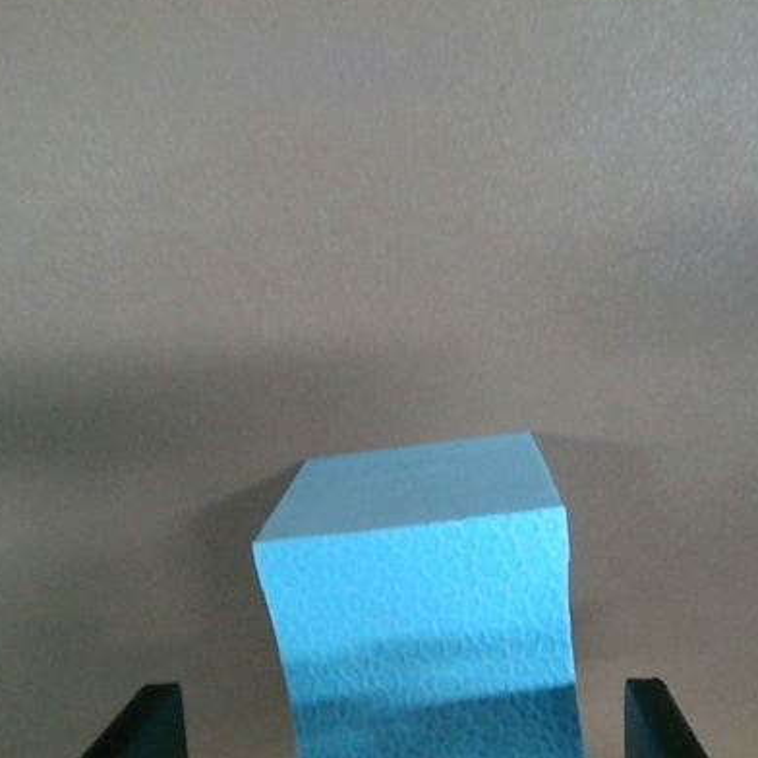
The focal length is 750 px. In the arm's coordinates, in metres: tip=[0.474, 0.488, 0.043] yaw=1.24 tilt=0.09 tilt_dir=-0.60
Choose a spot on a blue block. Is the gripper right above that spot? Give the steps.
Blue block: pixel (420, 623)
Going straight down, the gripper lands at: (406, 695)
Offset right in the picture ≈ 0.005 m
Offset up in the picture ≈ 0.028 m
Picture right, in the arm's axes = (cos(yaw), sin(yaw)) = (cos(1.24), sin(1.24)) = (0.325, 0.946)
Picture up, in the arm's axes = (-sin(yaw), cos(yaw)) = (-0.946, 0.325)
Move = offset right × picture right + offset up × picture up = 0.005 × (0.325, 0.946) + 0.028 × (-0.946, 0.325) = (-0.025, 0.014) m
New position = tip + move = (0.474, 0.488) + (-0.025, 0.014) = (0.449, 0.502) m
Length of the move = √((-0.025)² + 0.014²) = 0.029 m
Lined up (within 0.02 m)? 0.029 ≥ 0.02, so no
